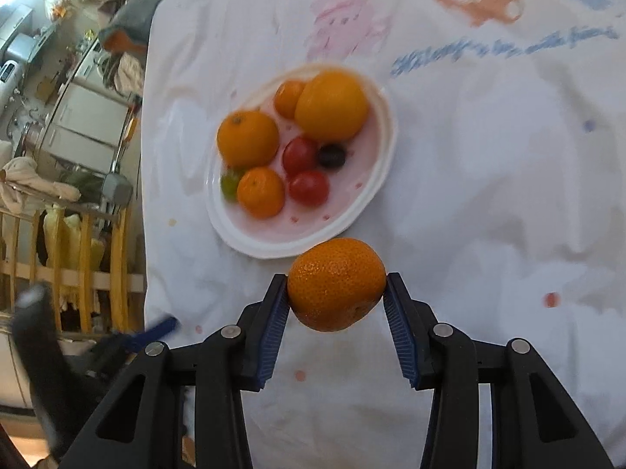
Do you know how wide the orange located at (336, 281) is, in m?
~0.044m
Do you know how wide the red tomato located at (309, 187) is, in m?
~0.034m
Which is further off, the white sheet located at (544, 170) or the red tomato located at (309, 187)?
The red tomato
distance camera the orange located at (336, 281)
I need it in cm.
~10.5cm
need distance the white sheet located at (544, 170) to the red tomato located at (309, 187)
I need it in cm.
~18.0cm
